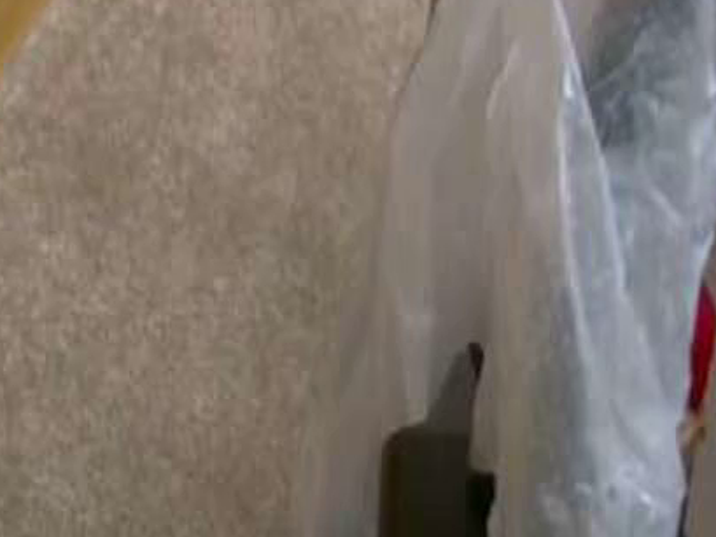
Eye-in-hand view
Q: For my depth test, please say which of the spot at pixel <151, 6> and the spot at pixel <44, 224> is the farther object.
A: the spot at pixel <151, 6>
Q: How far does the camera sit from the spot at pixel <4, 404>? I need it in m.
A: 0.39 metres
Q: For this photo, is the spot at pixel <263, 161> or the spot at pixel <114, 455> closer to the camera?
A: the spot at pixel <114, 455>
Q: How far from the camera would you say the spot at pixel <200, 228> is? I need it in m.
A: 0.45 metres
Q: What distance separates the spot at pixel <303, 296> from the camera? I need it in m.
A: 0.45 metres
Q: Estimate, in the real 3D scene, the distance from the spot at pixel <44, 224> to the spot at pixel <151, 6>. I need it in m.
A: 0.12 metres
